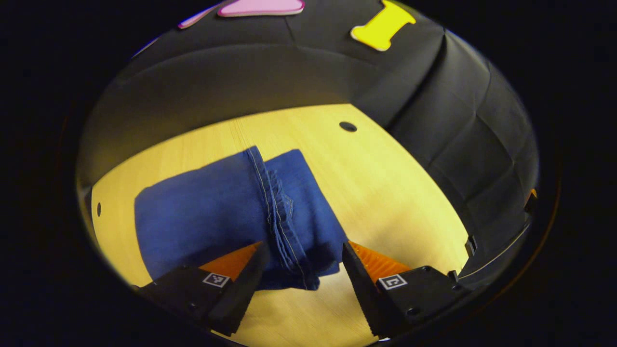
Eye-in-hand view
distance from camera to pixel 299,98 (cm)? 34.0 centimeters
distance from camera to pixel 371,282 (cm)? 6.4 centimeters
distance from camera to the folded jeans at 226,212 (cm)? 16.9 centimeters
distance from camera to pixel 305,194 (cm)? 20.5 centimeters
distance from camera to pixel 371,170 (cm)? 30.0 centimeters
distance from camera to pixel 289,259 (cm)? 14.8 centimeters
